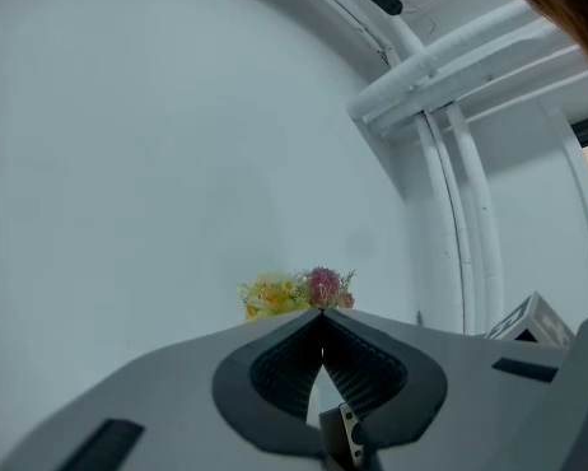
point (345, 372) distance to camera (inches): 3
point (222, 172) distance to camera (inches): 20
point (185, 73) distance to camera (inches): 18
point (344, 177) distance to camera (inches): 31
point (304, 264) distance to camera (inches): 24
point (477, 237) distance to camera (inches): 25
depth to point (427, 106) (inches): 30
